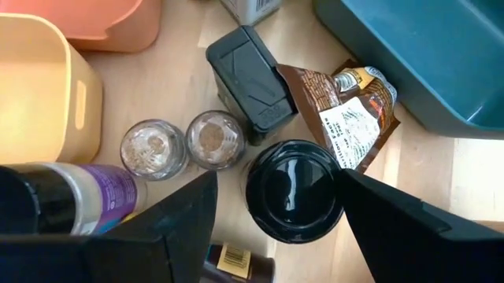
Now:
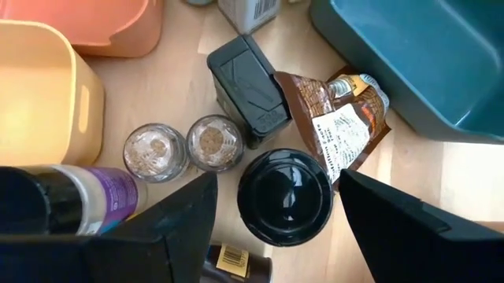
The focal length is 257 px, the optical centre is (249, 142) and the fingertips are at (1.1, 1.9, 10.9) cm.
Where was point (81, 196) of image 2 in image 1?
[74, 195]
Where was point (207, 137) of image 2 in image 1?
[207, 134]
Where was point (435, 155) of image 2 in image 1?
[446, 152]
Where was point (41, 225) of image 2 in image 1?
[31, 225]
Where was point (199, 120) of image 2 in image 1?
[199, 116]
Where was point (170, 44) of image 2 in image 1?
[169, 38]
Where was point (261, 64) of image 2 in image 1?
[262, 56]
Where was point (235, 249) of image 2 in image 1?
[236, 249]
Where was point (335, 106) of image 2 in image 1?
[342, 100]
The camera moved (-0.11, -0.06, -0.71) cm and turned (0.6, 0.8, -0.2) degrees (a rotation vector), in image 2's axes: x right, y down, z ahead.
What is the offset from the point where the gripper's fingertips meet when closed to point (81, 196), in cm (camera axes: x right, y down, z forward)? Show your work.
Same point in image 1: (74, 195)
Lens distortion: small
With the camera's turn undone = (74, 195) rotated by (-0.6, -0.8, 0.2) degrees = (68, 198)
Disparity in x = 68 - 81 = -13 px
Pixels from centre = 68 - 249 = -181 px
Depth = (focal length · move right - pixels from centre · move ahead) / disparity = (257 · (-0.11) - (-181) · (-0.71)) / (-13) = (-28.27 - 128.51) / (-13) = -156.78 / (-13) = 12.1 cm
Right of the camera = (x - centre x) · depth / focal length = (81 - 249) · 12.1 / 257 = -7.9 cm
Down from the camera = (y - centre y) · depth / focal length = (196 - 142) · 12.1 / 257 = 2.5 cm
From the fingertips = (right, down, depth) - fingertips = (-7.9, 2.5, 12.1) - (1.1, 1.9, 10.9) = (-9.0, 0.6, 1.2) cm
Between the fingers? no
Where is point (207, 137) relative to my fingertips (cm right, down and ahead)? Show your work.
Same point in image 1: (207, 134)
Lens distortion: small
With the camera's turn undone = (207, 134) rotated by (-0.6, -0.8, 0.2) degrees = (203, 137)
Disparity in x = 203 - 207 = -4 px, too small to triangulate
Estimated depth ≈ 16.2 cm
Right of the camera = (x - centre x) · depth / focal length = (207 - 249) · 16.2 / 257 = -2.6 cm
Down from the camera = (y - centre y) · depth / focal length = (137 - 142) · 16.2 / 257 = -0.3 cm
From the fingertips = (right, down, depth) - fingertips = (-2.6, -0.3, 16.2) - (1.1, 1.9, 10.9) = (-3.7, -2.2, 5.3) cm
Between the fingers? no
